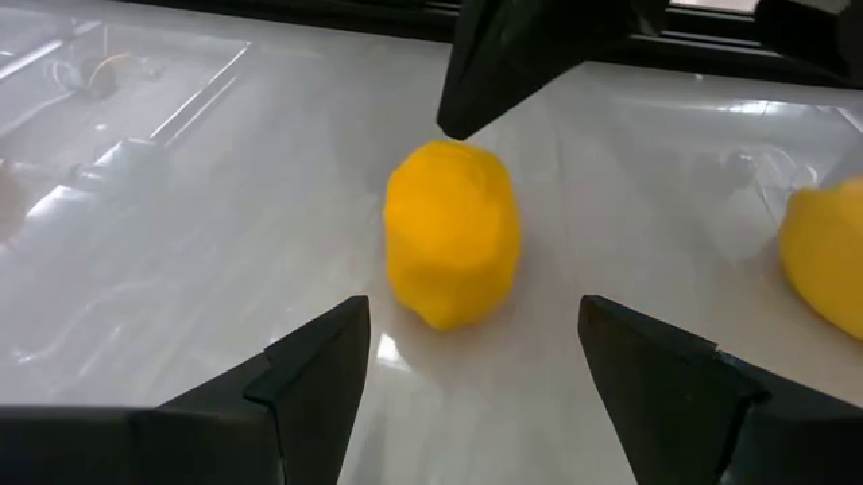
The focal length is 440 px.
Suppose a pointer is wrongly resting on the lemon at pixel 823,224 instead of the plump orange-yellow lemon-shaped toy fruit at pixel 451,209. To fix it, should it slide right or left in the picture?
Left.
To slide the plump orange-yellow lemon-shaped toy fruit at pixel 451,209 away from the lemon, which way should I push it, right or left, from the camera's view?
Left.
